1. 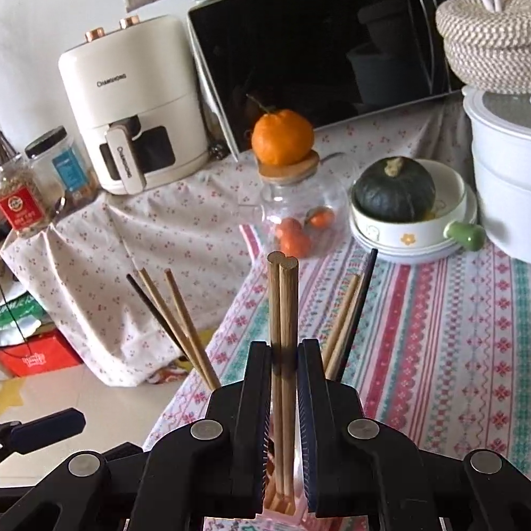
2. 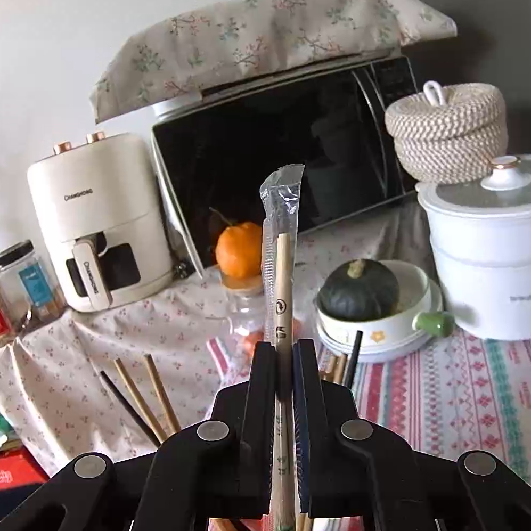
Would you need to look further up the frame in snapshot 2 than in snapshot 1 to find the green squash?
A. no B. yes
A.
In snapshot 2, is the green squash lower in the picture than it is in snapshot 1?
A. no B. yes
B.
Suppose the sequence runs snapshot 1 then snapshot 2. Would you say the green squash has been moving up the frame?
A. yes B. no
B.
